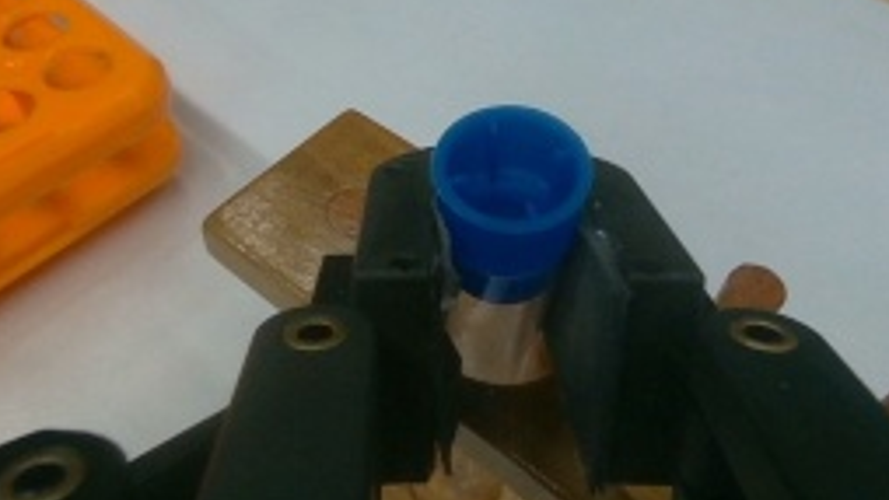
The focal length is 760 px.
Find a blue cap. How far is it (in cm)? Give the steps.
Location: (509, 159)
Opposite edges: (496, 109), (542, 293)
Span in pixels = sqrt((542 - 496)^2 + (293 - 109)^2) = 190 px
Real span: about 2.1 cm
Depth = focal length * real span / span in pixels = 760 * 2.1 / 190 = 8.4 cm
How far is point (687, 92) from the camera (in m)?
0.267
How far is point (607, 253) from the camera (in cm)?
7.6
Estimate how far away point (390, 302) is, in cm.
7.3
